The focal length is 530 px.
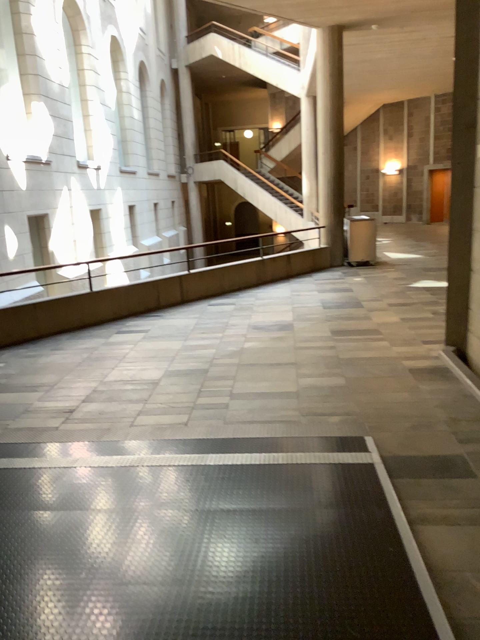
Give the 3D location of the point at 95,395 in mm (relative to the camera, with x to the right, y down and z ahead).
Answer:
(-1329, 758, 4883)

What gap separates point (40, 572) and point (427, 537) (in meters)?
1.89

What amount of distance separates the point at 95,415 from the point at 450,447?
2763 mm

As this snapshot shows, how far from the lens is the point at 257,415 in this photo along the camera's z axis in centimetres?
423

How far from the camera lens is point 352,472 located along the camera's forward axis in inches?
127

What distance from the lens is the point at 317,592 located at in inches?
87.0

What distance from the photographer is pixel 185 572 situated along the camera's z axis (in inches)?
93.8

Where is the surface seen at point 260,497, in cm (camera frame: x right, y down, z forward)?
(12, 105, 300)

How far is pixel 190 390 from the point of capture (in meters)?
4.92

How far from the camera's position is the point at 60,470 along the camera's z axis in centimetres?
351

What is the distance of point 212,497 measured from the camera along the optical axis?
3.04 metres

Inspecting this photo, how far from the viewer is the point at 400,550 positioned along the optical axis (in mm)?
2463

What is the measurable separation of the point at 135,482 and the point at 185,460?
391 mm

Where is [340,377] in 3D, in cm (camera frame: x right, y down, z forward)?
(94, 60, 492)

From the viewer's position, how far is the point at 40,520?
2904 mm

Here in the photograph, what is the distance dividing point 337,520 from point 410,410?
5.48ft

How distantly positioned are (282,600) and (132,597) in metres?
0.63
